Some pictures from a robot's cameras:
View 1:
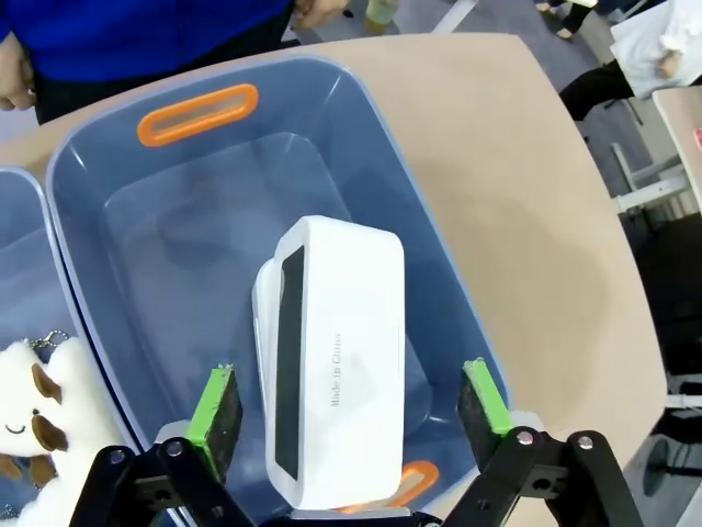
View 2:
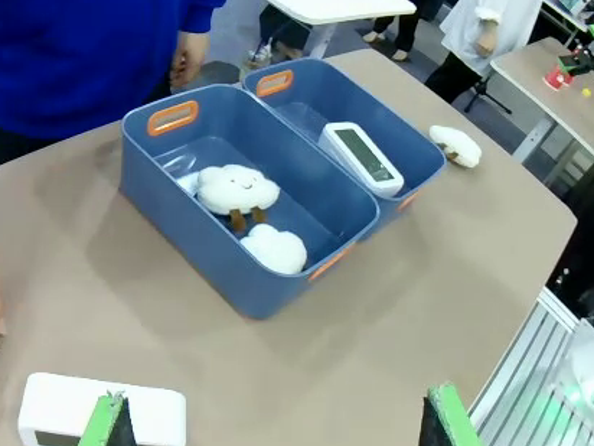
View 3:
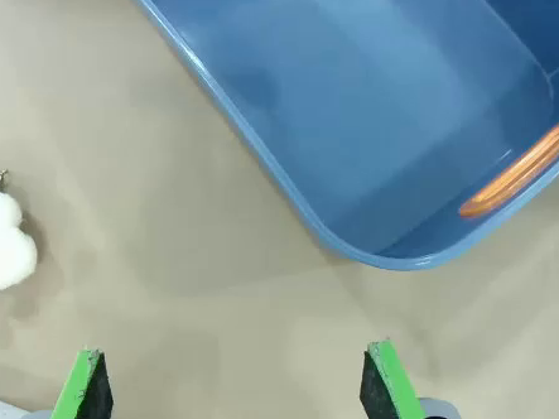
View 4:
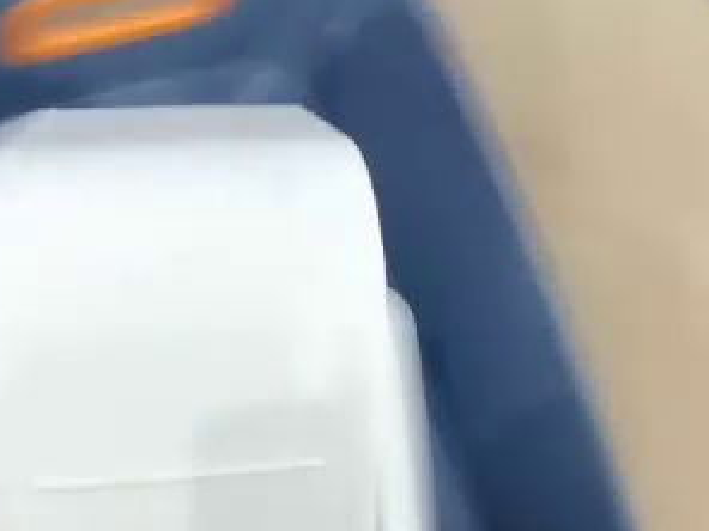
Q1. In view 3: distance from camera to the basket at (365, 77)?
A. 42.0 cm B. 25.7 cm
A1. B

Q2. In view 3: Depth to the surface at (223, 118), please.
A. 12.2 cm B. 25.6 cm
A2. B

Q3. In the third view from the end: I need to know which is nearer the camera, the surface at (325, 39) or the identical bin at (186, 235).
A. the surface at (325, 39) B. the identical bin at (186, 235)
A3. B

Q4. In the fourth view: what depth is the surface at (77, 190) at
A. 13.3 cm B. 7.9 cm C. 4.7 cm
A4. B

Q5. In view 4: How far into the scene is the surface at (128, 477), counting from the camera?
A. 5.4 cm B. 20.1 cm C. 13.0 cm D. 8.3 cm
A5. D

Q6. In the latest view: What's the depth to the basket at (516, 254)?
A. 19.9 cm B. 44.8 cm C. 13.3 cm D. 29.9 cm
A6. D

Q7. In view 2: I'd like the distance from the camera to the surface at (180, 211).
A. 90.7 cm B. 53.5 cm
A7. B

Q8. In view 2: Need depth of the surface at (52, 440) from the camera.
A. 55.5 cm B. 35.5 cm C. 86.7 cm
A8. B

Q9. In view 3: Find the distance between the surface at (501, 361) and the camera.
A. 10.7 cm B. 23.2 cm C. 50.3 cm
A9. B

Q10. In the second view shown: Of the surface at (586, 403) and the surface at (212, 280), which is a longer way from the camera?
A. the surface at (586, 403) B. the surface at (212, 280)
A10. A

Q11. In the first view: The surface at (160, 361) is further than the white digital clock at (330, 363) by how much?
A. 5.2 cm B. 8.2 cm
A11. B

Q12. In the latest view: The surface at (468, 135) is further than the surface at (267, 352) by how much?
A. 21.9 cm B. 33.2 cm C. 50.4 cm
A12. A

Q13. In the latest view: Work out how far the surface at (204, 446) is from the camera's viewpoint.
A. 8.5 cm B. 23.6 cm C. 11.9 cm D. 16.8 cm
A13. A

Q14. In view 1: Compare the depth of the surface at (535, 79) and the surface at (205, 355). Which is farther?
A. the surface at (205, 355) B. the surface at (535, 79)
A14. B

